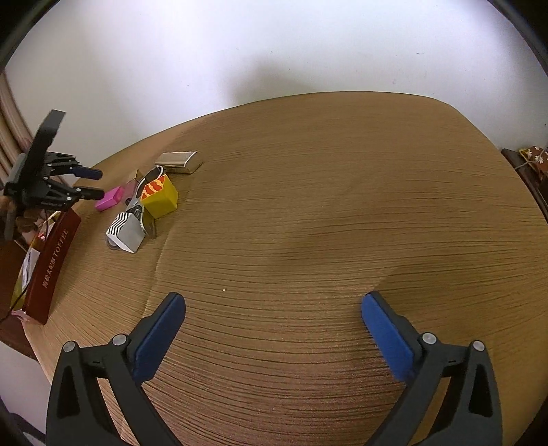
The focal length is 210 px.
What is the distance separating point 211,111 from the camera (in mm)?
403

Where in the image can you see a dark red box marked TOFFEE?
(51, 261)

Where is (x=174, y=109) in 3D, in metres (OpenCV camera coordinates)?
(-0.236, -0.292, 0.401)

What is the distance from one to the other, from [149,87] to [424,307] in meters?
0.611

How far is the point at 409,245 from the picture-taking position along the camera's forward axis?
0.492 ft

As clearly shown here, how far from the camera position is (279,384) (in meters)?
0.117

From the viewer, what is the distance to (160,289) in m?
0.179

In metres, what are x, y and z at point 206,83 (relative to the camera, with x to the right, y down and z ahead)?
(-0.141, -0.312, 0.347)

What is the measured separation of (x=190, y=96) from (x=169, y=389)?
1.663 feet

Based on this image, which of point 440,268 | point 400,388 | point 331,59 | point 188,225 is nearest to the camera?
point 400,388

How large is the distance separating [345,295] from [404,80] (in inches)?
15.60

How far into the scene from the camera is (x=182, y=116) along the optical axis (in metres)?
0.417

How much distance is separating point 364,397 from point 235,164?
274 mm

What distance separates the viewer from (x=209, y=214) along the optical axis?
0.219m

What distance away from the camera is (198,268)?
185 mm

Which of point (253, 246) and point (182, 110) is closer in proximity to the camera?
point (253, 246)

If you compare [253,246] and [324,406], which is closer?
[324,406]

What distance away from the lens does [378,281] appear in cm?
14.3
